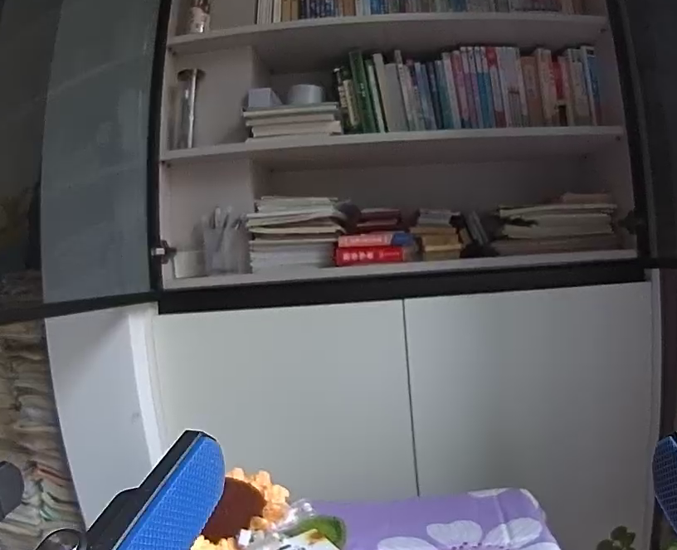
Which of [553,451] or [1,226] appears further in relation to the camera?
[553,451]

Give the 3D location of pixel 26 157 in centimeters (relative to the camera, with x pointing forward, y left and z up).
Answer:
(64.5, 47.2, 17.0)

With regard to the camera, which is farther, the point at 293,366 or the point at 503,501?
the point at 293,366

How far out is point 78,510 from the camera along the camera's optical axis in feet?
3.540

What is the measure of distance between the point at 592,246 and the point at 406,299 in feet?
1.478

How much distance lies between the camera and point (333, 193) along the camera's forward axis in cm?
128.2

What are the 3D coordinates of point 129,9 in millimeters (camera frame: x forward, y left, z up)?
(896, 457, 536)

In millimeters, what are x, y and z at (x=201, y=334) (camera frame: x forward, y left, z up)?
(1003, 279, -117)

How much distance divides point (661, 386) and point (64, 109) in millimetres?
1268

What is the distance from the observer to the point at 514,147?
1067mm

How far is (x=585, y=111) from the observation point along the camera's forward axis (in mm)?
1054

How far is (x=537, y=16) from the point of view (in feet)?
3.151

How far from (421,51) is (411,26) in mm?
111

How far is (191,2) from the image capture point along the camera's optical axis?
1.048 m

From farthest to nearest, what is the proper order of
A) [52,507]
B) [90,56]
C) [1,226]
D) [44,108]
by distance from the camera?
[52,507], [90,56], [44,108], [1,226]

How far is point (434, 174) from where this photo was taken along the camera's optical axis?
1253mm

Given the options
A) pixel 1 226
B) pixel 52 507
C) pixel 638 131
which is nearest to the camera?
pixel 1 226

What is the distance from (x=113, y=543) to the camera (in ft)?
0.245

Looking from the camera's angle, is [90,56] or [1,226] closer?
[1,226]

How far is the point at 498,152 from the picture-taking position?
1120 millimetres

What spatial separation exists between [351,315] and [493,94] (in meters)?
0.596

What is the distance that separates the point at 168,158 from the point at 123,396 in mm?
491

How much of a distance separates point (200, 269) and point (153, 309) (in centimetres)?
13.4
